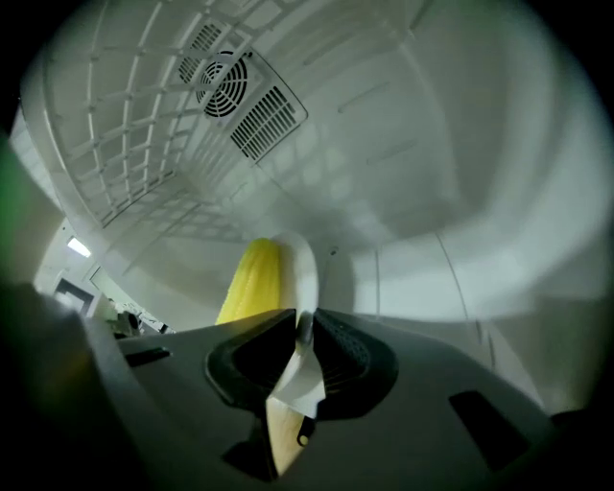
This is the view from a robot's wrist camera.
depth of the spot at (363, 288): 152 mm
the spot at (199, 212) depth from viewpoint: 227 mm
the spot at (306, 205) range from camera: 199 mm
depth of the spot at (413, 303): 107 mm
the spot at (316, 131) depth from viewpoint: 132 mm
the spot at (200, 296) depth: 196 mm
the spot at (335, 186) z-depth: 168 mm
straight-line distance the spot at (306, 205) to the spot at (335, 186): 50 mm
